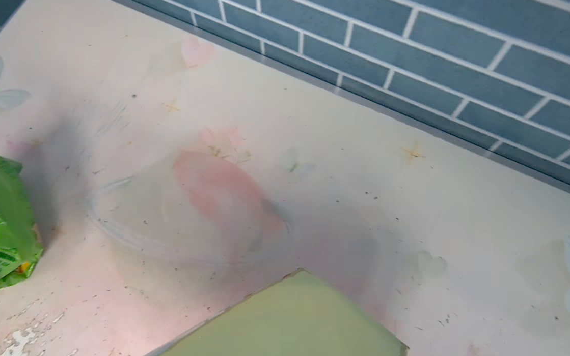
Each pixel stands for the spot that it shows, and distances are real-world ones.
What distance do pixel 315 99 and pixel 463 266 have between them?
270 millimetres

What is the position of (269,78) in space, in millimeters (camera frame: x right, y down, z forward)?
(-24, -129, 514)

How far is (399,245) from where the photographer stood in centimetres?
42.1

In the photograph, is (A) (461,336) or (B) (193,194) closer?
(A) (461,336)

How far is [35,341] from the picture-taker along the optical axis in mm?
365

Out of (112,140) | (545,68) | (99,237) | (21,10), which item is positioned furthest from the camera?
(21,10)

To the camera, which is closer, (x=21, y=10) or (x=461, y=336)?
(x=461, y=336)

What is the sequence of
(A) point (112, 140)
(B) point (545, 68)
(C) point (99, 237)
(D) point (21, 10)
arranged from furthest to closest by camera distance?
(D) point (21, 10)
(A) point (112, 140)
(C) point (99, 237)
(B) point (545, 68)

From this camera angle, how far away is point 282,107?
1.627ft

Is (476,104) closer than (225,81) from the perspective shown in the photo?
Yes

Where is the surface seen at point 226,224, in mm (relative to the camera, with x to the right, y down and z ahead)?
(-75, 56, 429)

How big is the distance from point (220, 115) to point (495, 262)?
15.07 inches

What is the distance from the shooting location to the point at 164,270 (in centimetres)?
40.3

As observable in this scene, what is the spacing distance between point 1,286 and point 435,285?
512mm

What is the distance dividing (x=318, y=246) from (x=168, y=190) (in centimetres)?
20.6

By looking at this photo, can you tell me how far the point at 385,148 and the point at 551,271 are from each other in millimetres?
226

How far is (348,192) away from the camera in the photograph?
44.8 centimetres

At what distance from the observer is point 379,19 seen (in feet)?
1.36

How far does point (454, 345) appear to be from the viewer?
1.240ft

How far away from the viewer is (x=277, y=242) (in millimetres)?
420

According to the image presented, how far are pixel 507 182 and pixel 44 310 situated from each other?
0.59 m

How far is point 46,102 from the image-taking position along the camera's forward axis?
49.9 cm

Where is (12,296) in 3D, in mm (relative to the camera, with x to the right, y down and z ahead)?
(-343, 139, 386)
